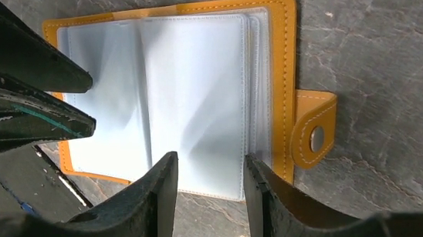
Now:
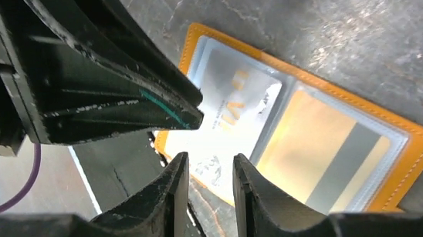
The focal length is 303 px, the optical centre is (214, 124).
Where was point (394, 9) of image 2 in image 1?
out of view
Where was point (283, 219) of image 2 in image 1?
on the gripper
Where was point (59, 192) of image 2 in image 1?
out of view
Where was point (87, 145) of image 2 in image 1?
out of view
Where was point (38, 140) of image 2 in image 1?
out of view
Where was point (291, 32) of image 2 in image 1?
out of view
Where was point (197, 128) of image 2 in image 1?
moved
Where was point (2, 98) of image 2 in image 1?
out of view
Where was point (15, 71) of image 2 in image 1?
out of view
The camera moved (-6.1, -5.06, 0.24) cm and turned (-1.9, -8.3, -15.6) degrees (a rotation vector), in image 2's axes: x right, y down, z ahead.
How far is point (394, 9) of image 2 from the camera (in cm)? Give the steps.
In image 1: out of view, so can't triangulate
Estimated depth ≈ 14.1 cm
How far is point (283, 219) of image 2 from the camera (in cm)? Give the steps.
In image 1: it moves with the camera, so can't triangulate
Estimated depth ≈ 7.2 cm
